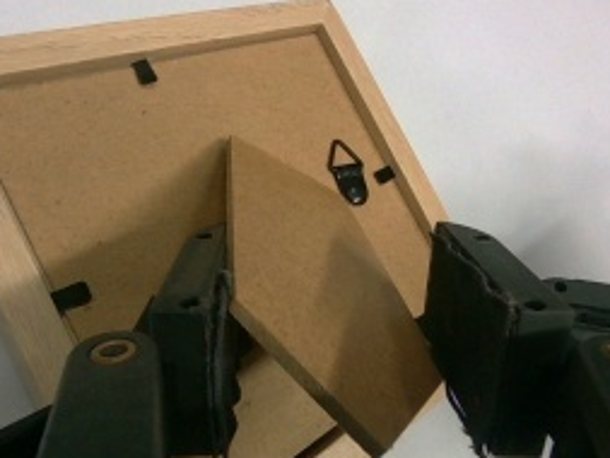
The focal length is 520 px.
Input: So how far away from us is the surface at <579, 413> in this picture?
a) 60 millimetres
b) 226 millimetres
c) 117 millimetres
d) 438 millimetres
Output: a
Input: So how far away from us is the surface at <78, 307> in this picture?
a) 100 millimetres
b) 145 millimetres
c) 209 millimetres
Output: a
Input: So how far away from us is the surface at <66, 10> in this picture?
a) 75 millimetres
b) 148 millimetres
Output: b
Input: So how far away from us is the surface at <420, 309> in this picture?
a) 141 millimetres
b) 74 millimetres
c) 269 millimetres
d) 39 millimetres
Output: a
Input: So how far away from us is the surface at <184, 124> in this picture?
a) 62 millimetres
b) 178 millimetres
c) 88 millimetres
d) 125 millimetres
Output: d
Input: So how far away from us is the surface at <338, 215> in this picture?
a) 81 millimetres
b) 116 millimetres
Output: b
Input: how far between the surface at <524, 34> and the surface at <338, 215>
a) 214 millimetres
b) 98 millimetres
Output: a
